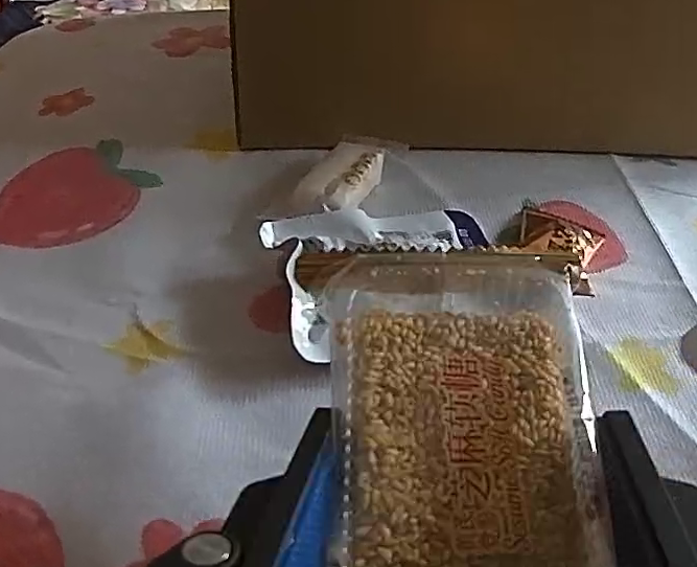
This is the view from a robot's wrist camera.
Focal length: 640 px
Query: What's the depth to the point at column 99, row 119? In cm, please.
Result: Its depth is about 31 cm.
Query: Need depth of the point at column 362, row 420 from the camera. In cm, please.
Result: I'd say 11 cm.
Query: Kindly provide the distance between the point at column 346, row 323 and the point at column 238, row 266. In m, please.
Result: The distance is about 0.11 m.
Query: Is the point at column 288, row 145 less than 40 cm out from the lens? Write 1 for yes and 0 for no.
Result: 1
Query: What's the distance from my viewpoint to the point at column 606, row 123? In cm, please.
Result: Roughly 28 cm from the viewpoint.
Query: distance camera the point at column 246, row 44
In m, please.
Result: It's roughly 0.25 m from the lens.
